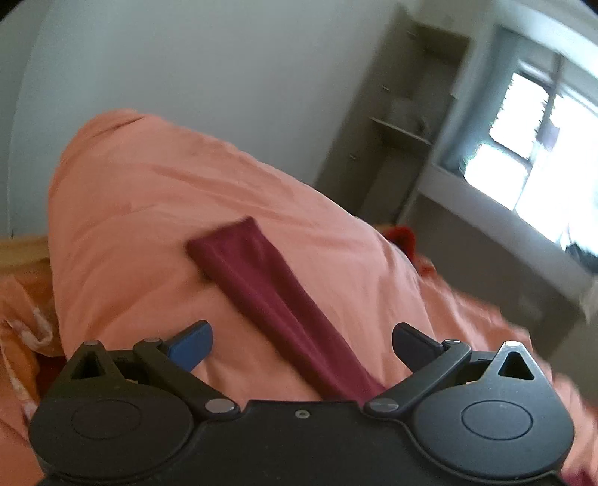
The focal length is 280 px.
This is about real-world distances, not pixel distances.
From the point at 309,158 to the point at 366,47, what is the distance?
0.769 m

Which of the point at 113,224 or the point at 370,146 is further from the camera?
the point at 370,146

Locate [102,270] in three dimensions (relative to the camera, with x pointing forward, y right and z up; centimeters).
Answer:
(17.3, -15.1, -0.8)

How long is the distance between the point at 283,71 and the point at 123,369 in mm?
1297

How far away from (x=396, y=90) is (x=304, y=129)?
877 millimetres

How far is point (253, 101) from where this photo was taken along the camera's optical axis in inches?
41.47

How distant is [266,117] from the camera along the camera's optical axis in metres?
1.156

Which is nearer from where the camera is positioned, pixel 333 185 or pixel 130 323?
pixel 130 323

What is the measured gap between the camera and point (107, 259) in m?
0.180

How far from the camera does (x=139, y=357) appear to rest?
81 millimetres

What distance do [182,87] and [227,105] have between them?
0.223 m

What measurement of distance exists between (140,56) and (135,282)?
0.885 meters

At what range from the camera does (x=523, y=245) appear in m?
1.214

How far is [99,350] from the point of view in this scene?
7.5 cm

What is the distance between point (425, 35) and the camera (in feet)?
4.528

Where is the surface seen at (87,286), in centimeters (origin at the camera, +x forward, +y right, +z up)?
(16.7, -16.3, -2.1)

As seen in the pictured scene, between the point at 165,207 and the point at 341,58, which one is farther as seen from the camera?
the point at 341,58

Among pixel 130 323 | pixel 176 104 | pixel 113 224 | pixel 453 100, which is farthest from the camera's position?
pixel 453 100

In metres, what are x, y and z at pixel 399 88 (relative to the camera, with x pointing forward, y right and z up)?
(1.640, 0.687, 1.208)

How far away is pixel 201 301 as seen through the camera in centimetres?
18.9

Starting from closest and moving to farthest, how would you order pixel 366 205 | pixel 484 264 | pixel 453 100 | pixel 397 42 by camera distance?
pixel 453 100, pixel 397 42, pixel 484 264, pixel 366 205

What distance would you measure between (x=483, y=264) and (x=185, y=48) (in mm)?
2176

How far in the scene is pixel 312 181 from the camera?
1.666 metres
